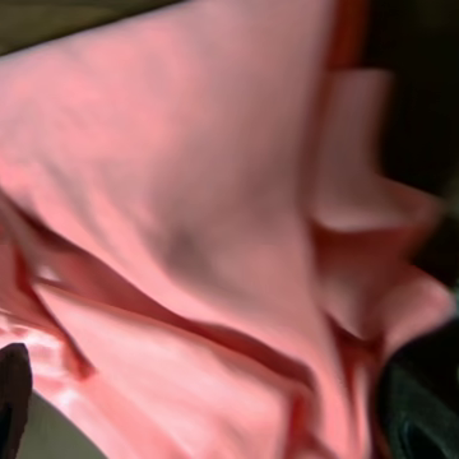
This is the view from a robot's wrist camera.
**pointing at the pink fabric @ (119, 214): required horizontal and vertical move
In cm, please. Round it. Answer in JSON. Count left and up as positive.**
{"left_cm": 3, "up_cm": 2}

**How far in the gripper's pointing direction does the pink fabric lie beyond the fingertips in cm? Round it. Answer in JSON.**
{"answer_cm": 5}

